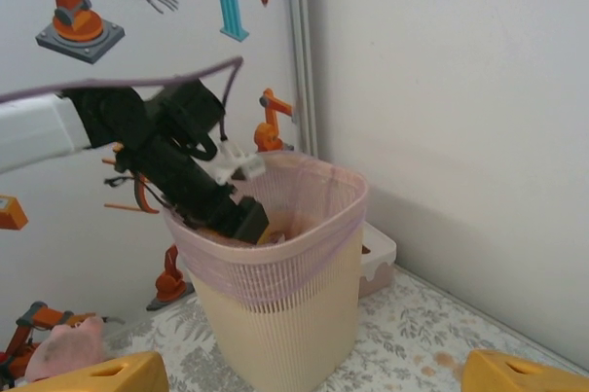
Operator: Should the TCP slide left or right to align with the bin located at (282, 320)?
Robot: Left
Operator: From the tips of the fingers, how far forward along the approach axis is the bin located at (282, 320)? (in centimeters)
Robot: Roughly 31.0 cm
